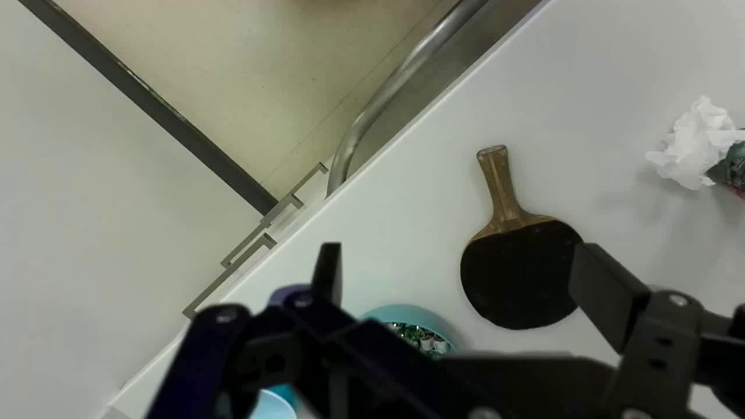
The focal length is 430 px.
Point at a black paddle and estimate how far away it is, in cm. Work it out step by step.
Location: (518, 280)
Edges: (476, 235), (577, 243)
Apparent span = sqrt((577 - 476)^2 + (243 - 235)^2) = 101 px
Actual span: about 11.5 cm
Depth = focal length * actual span / apparent span = 430 * 11.5 / 101 = 49.0 cm
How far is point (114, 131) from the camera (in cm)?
112.8
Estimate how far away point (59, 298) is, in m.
0.737
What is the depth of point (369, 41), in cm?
132.7
